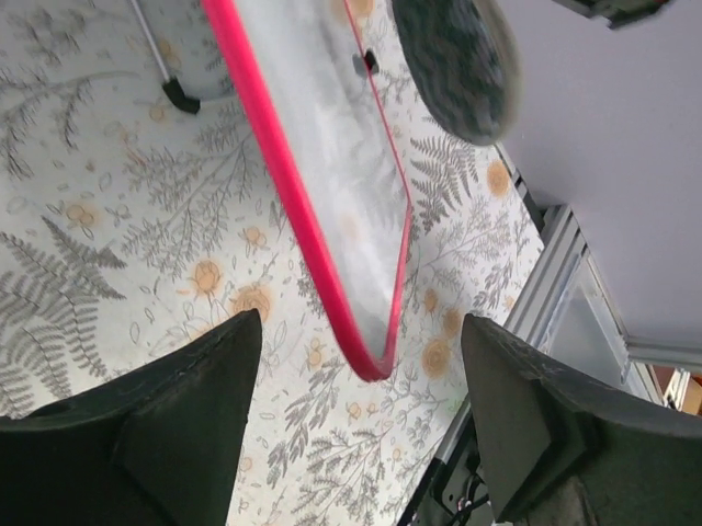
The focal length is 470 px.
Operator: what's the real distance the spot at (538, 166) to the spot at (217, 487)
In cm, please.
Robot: ~60.1 centimetres
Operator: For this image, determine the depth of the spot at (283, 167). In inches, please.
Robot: ~4.2 inches
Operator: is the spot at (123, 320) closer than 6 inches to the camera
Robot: No
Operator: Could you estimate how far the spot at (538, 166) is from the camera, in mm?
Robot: ~611 millimetres
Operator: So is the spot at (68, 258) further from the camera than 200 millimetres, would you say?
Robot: Yes
